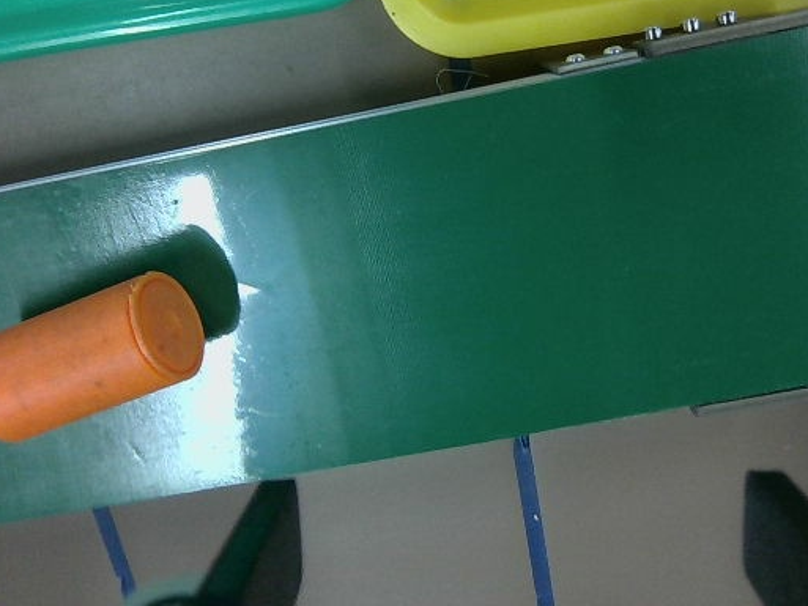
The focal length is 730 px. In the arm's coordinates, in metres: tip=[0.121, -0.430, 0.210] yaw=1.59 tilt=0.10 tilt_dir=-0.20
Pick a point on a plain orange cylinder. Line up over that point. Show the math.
Plain orange cylinder: pixel (125, 342)
Where the gripper would land: (499, 291)
Error right in the image ≈ -0.144 m
Error up in the image ≈ -0.008 m
Image right, in the arm's axes = (cos(yaw), sin(yaw)) = (cos(1.59), sin(1.59)) = (-0.019, 1.000)
Image up, in the arm's axes = (-sin(yaw), cos(yaw)) = (-1.000, -0.019)
Move = error right × image right + error up × image up = -0.144 × (-0.019, 1.000) + (-0.008) × (-1.000, -0.019) = (0.011, -0.144) m
Goal = tip + move = (0.121, -0.430) + (0.011, -0.144) = (0.132, -0.574) m
Length of the move = √(0.011² + (-0.144)²) = 0.144 m
Lined up before moving (within 0.02 m)? 0.144 ≥ 0.02, so no
